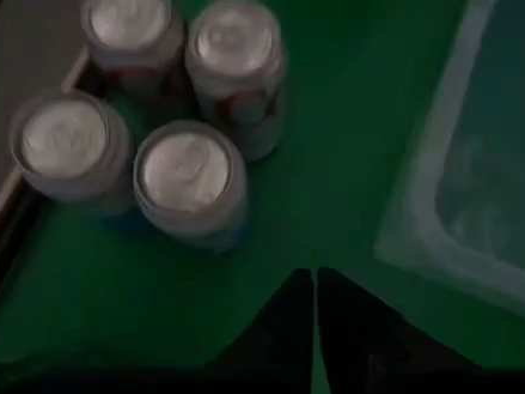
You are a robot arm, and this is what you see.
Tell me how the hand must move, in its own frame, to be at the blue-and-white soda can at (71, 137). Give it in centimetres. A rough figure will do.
It needs 12cm left, 3cm up and 12cm forward.
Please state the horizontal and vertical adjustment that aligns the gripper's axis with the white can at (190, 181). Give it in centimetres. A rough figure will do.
6cm left and 0cm up should do it.
